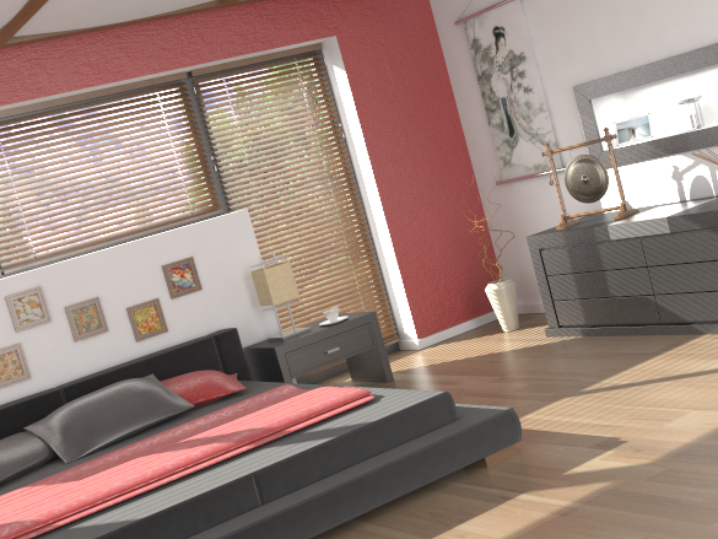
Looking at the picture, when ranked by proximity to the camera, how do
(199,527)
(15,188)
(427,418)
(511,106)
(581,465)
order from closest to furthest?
(199,527) → (581,465) → (427,418) → (15,188) → (511,106)

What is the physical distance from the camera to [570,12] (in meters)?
6.45

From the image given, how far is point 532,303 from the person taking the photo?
292 inches

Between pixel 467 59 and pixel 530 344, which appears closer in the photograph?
pixel 530 344

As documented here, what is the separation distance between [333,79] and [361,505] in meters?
3.88

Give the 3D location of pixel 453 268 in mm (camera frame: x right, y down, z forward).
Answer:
(633, -6, 7395)

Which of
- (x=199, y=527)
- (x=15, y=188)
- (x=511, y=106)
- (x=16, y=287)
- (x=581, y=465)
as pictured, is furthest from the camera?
(x=511, y=106)

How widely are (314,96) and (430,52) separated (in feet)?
2.91

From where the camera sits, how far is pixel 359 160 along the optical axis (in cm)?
719

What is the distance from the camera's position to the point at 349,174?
7.21 metres

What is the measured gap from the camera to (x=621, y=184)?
240 inches

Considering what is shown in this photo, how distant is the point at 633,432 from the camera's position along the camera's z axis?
4229 mm

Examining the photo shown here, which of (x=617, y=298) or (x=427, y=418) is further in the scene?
(x=617, y=298)

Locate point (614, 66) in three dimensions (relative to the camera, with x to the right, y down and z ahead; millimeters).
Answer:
(1433, -1139, 6294)

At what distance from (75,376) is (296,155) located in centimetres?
209

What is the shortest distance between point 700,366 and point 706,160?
42.5 inches

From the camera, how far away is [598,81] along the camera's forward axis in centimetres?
639

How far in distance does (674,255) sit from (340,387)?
1928 mm

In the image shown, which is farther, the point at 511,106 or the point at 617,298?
the point at 511,106

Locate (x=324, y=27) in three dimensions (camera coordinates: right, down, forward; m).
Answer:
(-0.22, -1.53, 6.98)

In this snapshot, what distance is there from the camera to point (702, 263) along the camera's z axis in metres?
5.44

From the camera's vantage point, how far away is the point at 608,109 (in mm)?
6567

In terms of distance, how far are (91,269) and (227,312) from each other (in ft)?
2.83
